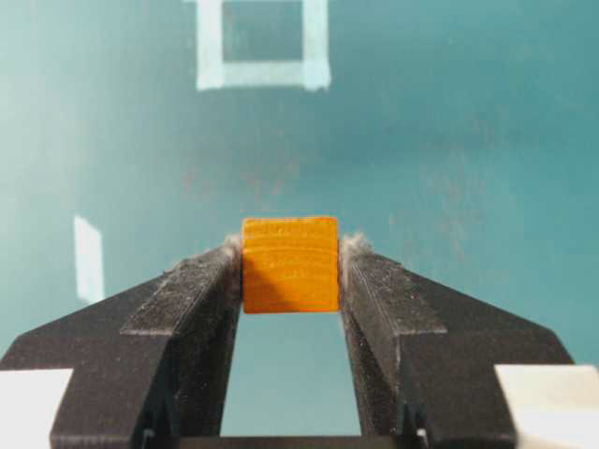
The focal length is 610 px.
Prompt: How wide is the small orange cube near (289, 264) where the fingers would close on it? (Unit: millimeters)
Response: around 22 millimeters

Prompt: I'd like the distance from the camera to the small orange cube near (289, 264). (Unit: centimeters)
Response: around 13.9 centimeters

